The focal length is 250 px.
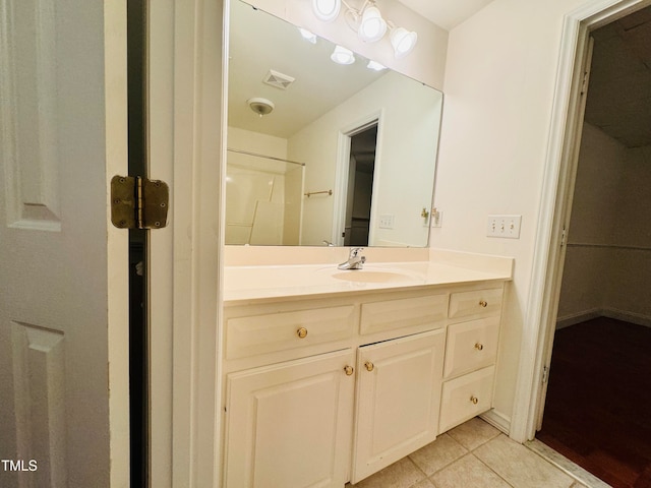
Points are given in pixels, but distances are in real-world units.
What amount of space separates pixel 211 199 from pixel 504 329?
145cm

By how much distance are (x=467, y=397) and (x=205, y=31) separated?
1540 mm

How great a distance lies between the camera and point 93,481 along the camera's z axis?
43 cm

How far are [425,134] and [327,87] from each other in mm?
679

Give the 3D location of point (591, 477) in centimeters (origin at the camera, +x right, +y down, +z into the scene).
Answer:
(106, 93, 101)

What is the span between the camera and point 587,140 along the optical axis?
8.21 ft

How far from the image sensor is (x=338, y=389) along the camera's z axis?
80 cm

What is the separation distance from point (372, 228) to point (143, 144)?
1231mm

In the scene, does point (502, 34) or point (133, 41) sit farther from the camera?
point (502, 34)

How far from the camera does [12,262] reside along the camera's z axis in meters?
0.41

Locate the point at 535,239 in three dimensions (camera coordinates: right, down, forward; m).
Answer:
(0.95, -0.02, 1.15)

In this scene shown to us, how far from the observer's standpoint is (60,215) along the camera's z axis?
39 centimetres

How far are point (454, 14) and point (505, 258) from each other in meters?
1.36

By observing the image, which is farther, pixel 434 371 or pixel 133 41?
pixel 434 371

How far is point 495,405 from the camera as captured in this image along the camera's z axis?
1.28 meters

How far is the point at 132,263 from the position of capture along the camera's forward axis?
491 mm

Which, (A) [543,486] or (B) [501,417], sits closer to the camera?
(A) [543,486]

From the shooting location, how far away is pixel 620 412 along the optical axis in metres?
1.41

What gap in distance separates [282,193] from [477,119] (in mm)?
1138

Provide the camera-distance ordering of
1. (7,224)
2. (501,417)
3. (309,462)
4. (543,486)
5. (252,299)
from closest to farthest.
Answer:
(7,224)
(252,299)
(309,462)
(543,486)
(501,417)

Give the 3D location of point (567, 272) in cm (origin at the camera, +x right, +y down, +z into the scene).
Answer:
(249, 30, 262)

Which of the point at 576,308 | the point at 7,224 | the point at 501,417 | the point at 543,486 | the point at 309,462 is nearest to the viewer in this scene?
the point at 7,224

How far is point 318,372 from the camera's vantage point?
2.49 feet
